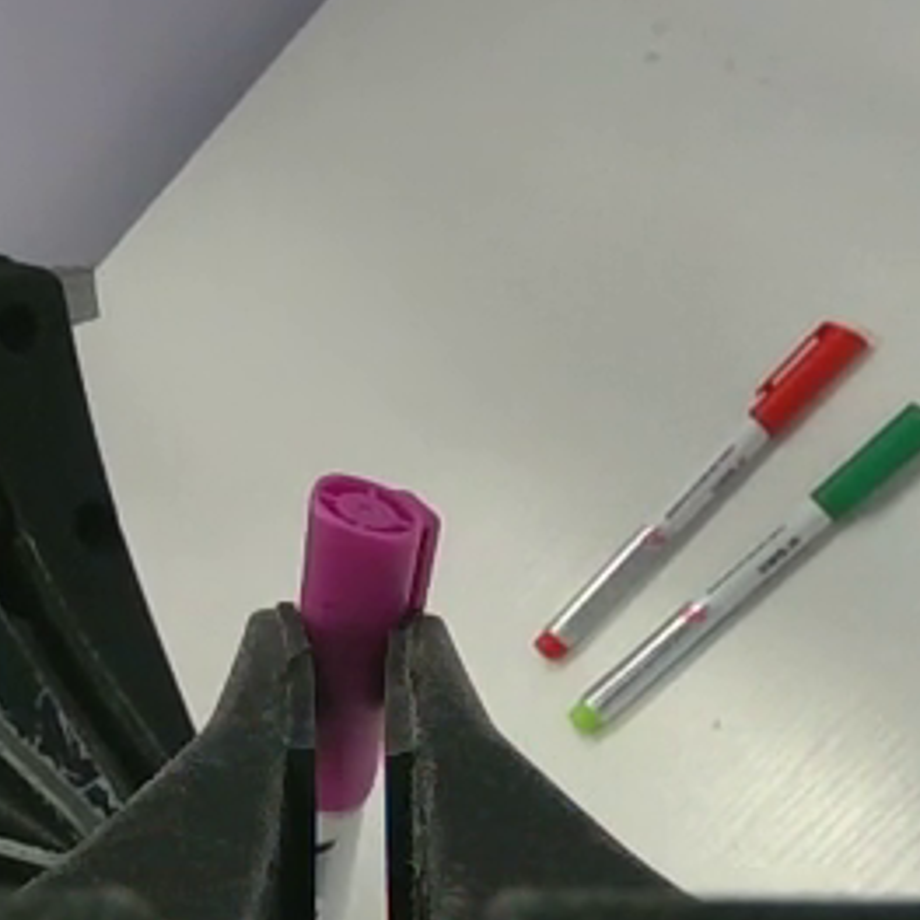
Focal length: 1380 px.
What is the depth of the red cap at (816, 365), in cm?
42.5
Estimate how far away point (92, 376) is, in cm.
70.1
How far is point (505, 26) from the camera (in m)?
0.618
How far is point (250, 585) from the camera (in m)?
0.557
